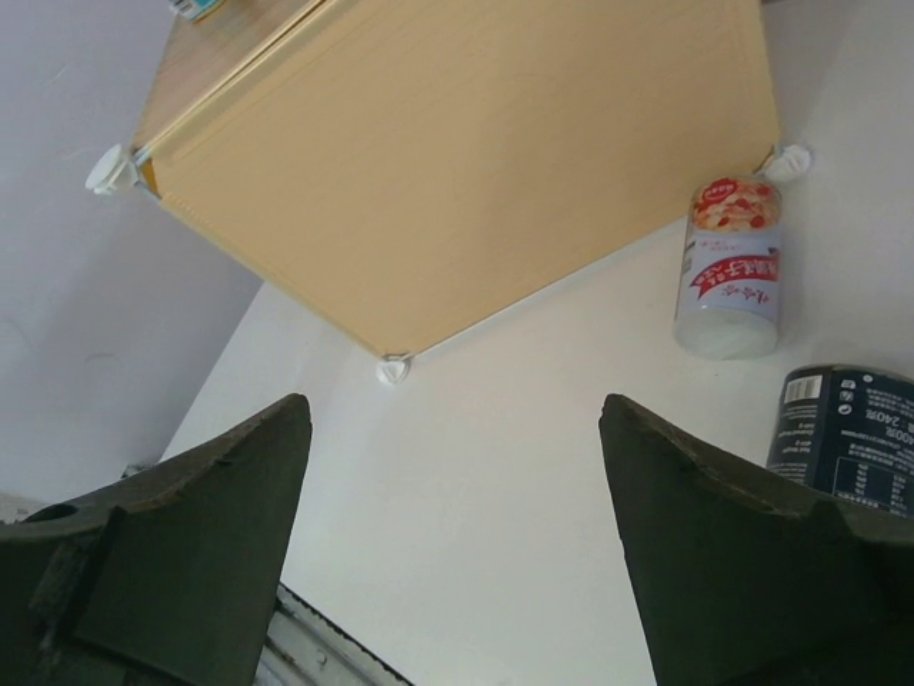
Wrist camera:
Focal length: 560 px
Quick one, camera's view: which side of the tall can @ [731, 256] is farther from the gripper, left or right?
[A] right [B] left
A
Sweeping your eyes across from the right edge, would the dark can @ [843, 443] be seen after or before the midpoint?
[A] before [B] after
A
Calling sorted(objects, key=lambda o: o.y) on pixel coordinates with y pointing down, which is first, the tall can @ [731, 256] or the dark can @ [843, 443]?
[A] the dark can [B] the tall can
B
